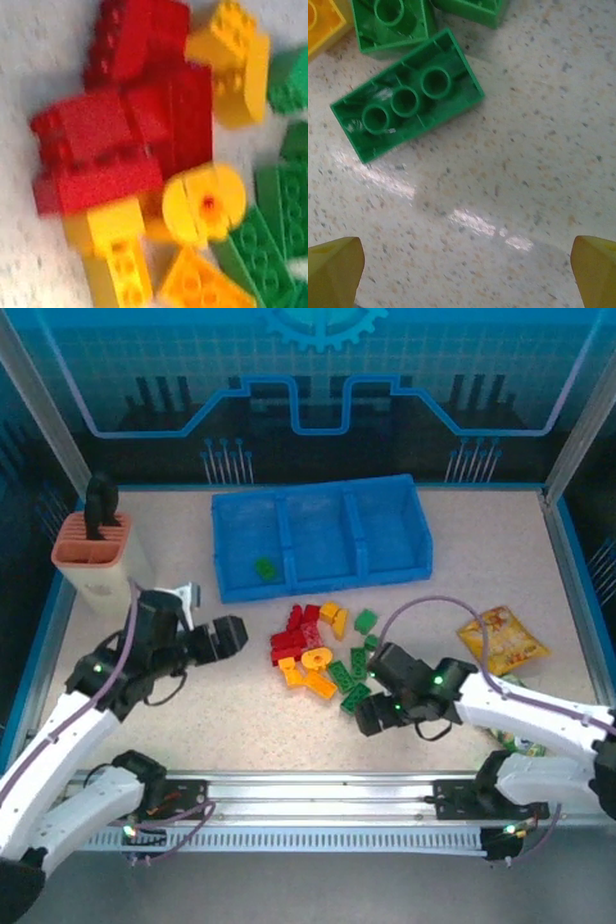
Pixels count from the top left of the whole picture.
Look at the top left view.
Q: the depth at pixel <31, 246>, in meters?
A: Looks like 0.283 meters.
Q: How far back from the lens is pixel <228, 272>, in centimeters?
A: It's roughly 34.4 centimeters from the lens.
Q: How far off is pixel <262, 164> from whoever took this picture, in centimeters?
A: Estimated at 38.9 centimeters.
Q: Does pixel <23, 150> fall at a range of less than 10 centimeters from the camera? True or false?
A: False.
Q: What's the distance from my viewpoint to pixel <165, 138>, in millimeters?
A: Around 306 millimeters.
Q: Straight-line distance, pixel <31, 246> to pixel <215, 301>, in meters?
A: Looks like 0.113 meters.
